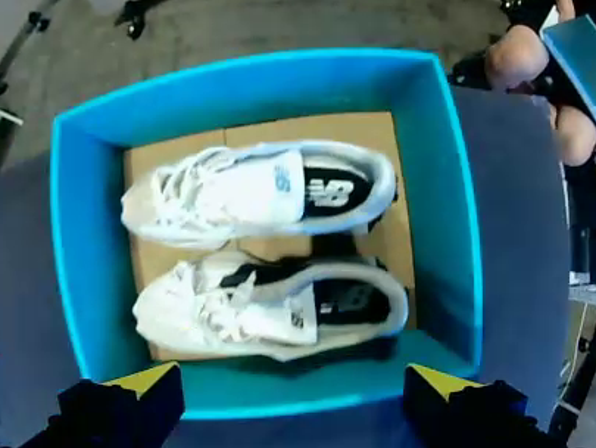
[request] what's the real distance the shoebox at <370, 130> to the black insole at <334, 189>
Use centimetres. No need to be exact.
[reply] 14cm
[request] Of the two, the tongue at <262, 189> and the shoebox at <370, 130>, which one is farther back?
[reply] the shoebox
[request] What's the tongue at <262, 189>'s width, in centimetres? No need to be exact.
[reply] 6cm
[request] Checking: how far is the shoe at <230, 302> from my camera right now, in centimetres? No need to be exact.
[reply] 28cm
